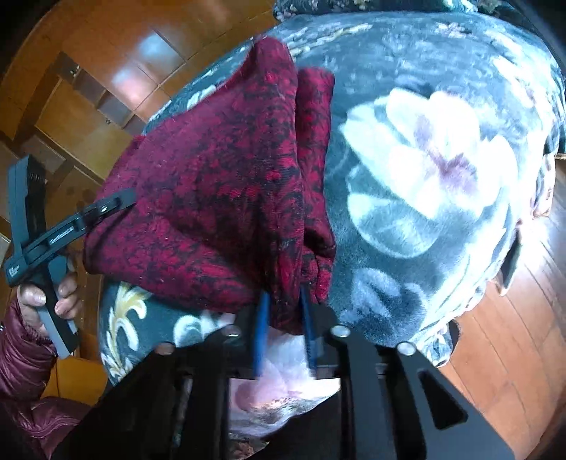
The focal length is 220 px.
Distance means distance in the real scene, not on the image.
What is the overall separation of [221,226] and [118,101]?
2.591 metres

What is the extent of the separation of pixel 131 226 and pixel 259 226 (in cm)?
13.8

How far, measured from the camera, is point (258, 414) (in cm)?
14.4

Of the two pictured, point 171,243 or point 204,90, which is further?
point 204,90

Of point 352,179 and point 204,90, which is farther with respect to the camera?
point 204,90

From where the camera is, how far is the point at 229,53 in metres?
0.893

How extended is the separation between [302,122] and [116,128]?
2912mm

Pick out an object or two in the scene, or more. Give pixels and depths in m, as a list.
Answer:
- bed cover (442, 159): 0.128 m

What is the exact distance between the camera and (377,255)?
5.29 inches

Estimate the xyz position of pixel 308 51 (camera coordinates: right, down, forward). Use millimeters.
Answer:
(53, -371, 316)

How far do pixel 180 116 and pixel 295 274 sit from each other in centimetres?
24.7

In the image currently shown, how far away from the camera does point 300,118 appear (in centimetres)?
15.4

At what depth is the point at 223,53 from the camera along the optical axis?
1.511 meters

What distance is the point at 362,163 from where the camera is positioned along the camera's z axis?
14.4cm

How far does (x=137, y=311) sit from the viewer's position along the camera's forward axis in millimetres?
170

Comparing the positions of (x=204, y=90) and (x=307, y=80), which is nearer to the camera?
(x=307, y=80)

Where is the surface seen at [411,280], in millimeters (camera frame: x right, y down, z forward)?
(85, 28, 123)

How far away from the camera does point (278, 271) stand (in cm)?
10.8
